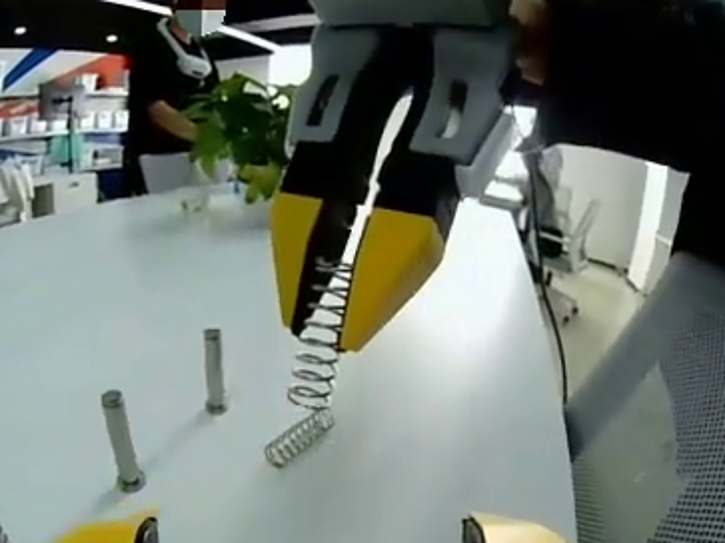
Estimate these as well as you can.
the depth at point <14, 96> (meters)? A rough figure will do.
I'd say 2.80 m.

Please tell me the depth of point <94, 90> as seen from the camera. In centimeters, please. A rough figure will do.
Estimated at 360 cm.

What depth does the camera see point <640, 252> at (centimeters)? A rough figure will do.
Roughly 393 cm from the viewpoint.

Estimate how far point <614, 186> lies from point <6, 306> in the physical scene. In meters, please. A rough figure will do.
It's about 5.14 m.

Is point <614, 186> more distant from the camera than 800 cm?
no

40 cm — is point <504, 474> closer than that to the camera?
yes

